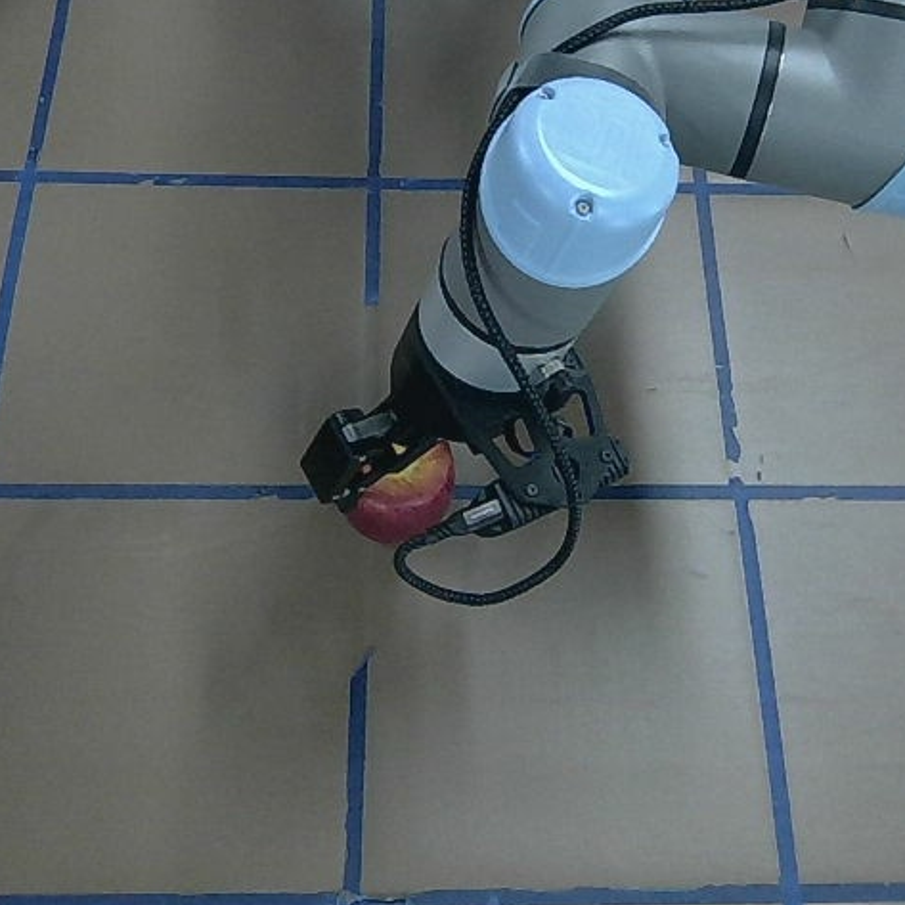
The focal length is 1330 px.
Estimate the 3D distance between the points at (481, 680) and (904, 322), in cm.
39.1
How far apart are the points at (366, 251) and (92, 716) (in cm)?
35.3
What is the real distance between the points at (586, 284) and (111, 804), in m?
0.432
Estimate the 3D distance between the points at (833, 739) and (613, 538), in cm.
17.5
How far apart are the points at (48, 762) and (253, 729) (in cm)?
11.7
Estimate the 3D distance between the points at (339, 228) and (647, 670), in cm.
37.0
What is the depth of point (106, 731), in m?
0.772
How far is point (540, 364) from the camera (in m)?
0.618
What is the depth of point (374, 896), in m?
0.736
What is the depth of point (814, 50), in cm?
60.0
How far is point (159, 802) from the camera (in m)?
0.755
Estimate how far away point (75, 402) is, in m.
0.873
